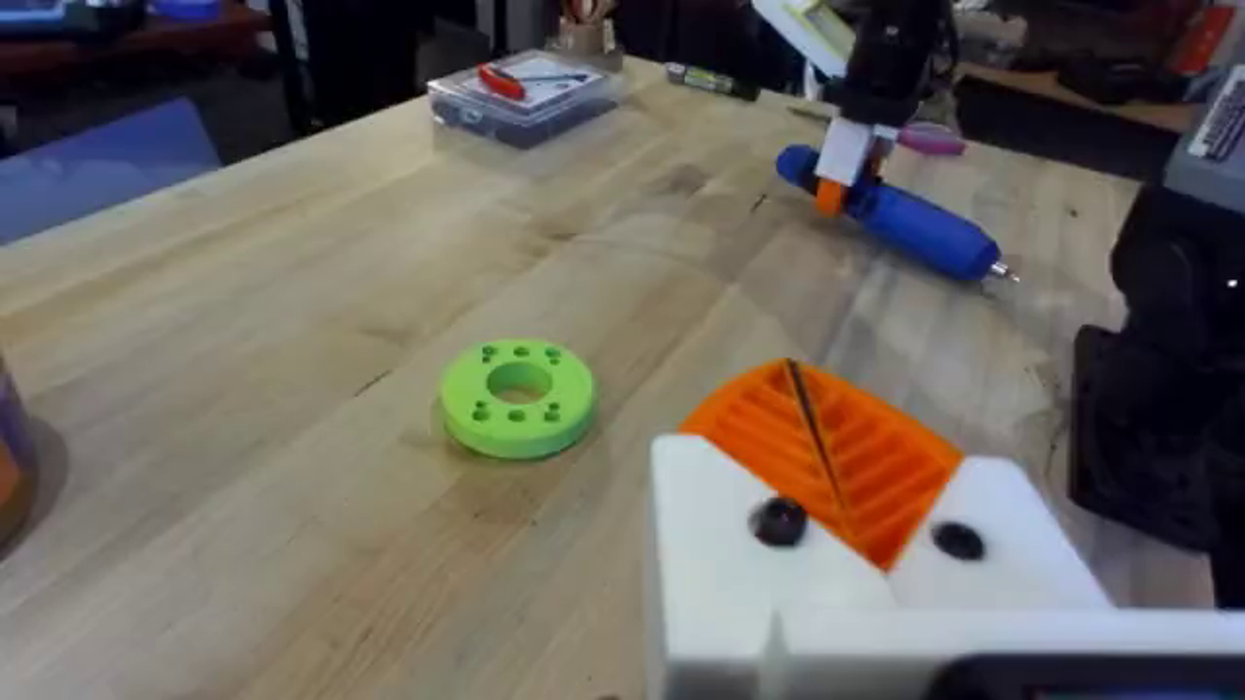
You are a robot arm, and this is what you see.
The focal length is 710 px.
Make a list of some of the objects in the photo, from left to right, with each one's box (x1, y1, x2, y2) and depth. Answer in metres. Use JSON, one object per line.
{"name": "blue chair", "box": [0, 99, 222, 245], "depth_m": 1.294}
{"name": "clear plastic box", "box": [428, 51, 619, 148], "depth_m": 0.734}
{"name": "green plastic ring", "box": [440, 338, 595, 459], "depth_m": 0.424}
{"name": "red pliers", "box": [477, 64, 589, 101], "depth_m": 0.748}
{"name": "green black marker", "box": [665, 62, 759, 101], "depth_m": 0.940}

